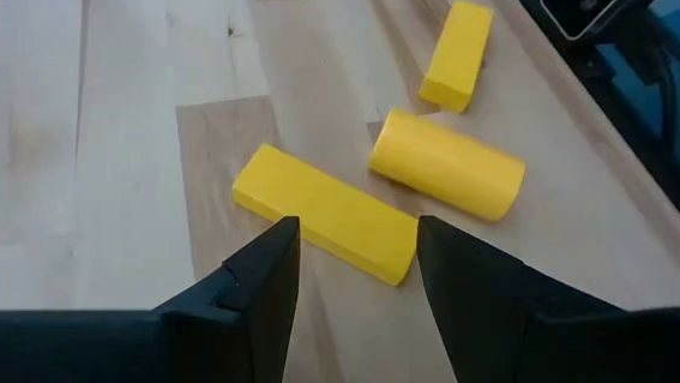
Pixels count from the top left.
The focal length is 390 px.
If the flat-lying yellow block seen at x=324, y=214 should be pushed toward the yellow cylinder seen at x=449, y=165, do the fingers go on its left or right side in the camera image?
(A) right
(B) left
B
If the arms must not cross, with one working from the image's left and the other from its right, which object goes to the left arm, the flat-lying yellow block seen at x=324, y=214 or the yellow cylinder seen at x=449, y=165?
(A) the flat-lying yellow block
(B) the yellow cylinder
A
